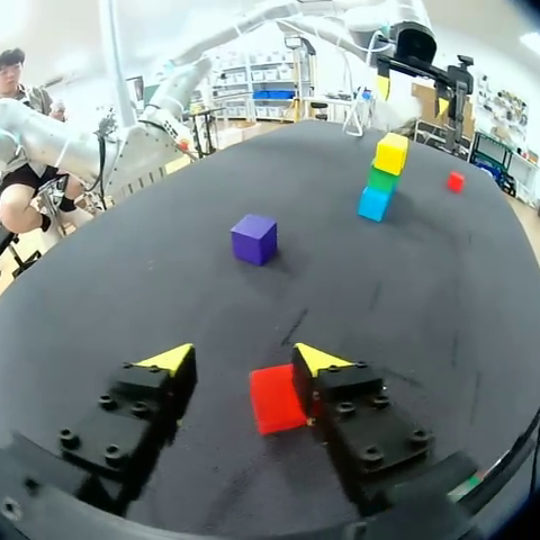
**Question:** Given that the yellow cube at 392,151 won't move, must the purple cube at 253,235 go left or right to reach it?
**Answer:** Right

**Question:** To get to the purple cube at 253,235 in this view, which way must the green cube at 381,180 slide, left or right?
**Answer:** Left

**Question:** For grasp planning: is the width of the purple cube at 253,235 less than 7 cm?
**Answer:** Yes

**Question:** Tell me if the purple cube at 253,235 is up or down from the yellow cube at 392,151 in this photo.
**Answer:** Down

